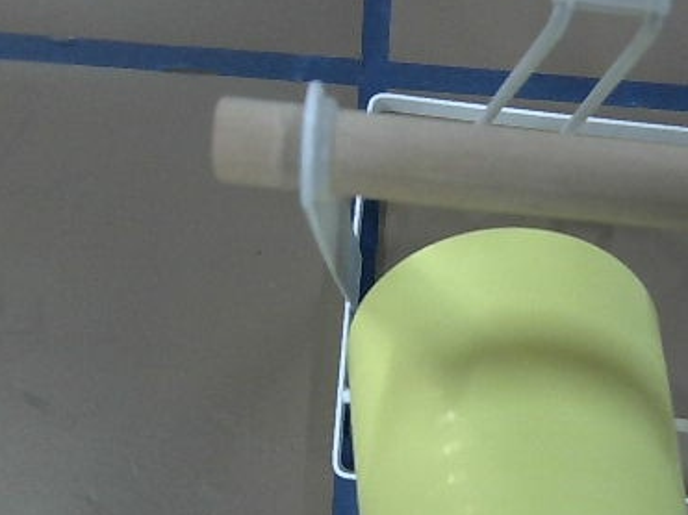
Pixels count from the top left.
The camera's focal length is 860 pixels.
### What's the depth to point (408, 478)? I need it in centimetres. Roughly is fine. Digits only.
16

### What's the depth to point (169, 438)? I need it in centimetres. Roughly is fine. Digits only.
30

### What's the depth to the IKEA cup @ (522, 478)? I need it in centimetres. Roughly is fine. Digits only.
14

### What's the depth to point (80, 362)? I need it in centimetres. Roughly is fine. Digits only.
31

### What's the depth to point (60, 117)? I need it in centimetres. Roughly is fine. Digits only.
32

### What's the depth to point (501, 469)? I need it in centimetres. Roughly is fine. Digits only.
15

